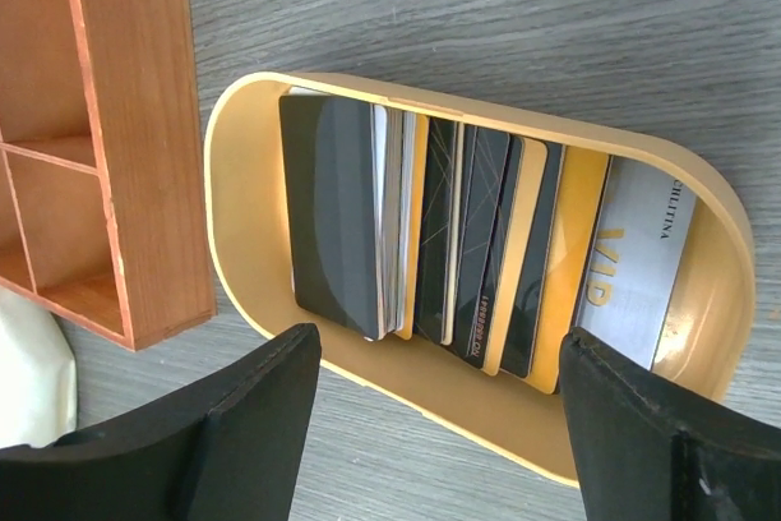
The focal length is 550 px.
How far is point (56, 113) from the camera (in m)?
0.287
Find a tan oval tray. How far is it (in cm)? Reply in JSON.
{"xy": [488, 407], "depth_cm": 18.8}
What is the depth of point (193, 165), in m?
0.269
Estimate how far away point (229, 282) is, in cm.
22.2
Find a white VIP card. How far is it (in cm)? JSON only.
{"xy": [646, 210], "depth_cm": 16.0}
